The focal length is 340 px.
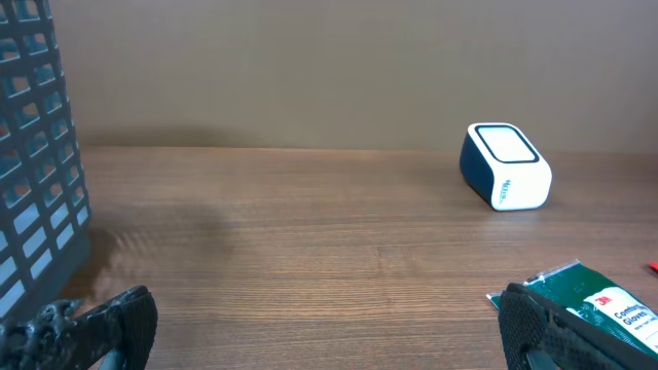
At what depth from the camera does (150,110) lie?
22.82 inches

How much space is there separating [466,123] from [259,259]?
461 millimetres

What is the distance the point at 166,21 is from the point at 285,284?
1.462ft

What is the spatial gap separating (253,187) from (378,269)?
23.3 cm

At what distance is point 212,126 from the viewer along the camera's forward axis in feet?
1.967

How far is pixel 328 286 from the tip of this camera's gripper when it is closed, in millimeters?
243

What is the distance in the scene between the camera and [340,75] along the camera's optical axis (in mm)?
562

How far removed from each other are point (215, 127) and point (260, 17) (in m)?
0.204

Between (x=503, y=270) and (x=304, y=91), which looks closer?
(x=503, y=270)

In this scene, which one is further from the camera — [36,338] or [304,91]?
[304,91]

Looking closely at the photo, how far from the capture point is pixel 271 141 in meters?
0.617

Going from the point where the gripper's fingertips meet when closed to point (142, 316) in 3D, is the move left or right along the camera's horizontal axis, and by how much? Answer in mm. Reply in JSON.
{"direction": "left", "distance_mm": 48}

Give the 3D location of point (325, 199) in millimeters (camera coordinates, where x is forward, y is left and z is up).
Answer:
(468, 6, -19)

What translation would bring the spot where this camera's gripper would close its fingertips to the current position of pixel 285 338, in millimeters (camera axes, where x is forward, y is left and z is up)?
(181, 36, -93)

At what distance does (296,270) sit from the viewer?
346mm

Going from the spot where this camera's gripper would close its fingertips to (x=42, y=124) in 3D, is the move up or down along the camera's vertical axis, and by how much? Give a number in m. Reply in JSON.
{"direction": "up", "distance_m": 0.084}

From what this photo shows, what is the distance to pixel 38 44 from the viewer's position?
0.263m

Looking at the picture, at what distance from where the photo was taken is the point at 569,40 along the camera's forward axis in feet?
1.791

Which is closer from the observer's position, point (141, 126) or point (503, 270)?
point (503, 270)

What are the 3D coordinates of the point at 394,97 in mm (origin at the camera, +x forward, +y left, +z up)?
(585, -113, 157)

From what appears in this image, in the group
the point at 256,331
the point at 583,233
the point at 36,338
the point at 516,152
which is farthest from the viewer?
the point at 516,152

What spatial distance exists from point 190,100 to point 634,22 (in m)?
0.744

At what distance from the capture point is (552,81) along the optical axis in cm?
58.1

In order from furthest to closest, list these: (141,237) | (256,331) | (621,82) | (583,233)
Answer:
1. (621,82)
2. (583,233)
3. (141,237)
4. (256,331)

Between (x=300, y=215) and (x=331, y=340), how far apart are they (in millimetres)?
185

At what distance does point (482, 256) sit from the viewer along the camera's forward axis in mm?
377

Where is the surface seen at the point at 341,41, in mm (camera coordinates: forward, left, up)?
(535, -19, 233)
